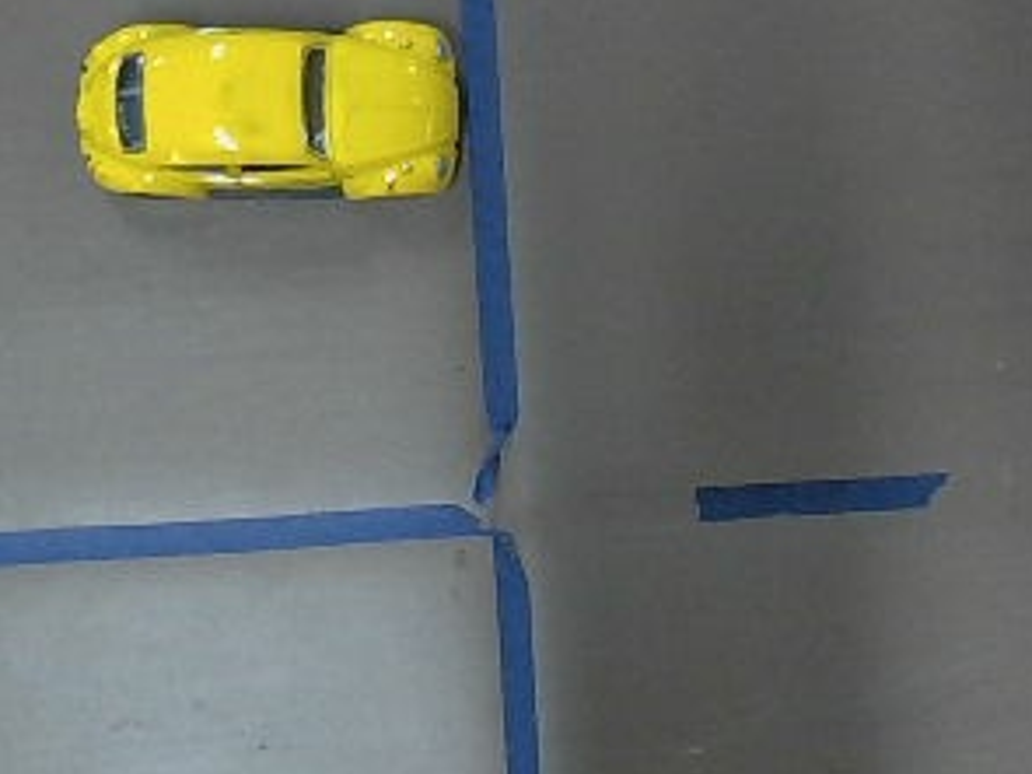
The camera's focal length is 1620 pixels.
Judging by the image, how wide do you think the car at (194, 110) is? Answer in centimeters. 4.5 cm.
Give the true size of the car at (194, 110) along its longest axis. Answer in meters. 0.106 m.
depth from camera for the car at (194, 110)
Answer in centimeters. 43.3 cm.
